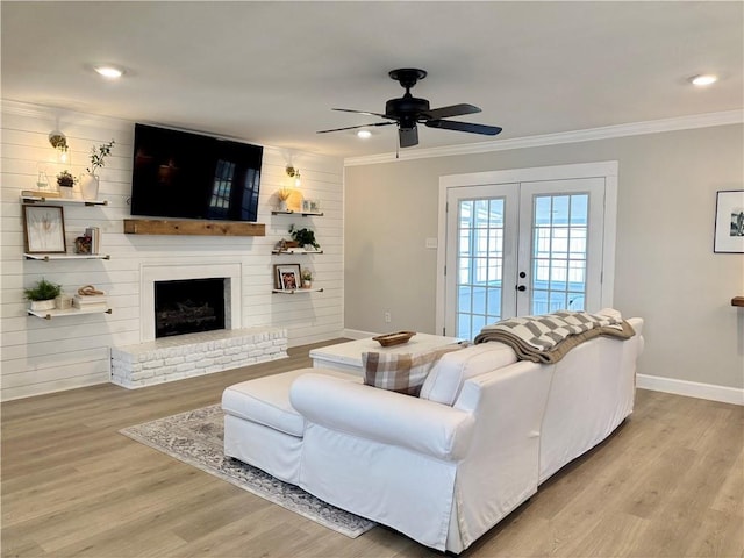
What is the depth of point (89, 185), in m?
4.68
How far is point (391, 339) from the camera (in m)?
4.12
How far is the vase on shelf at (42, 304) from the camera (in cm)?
443.0
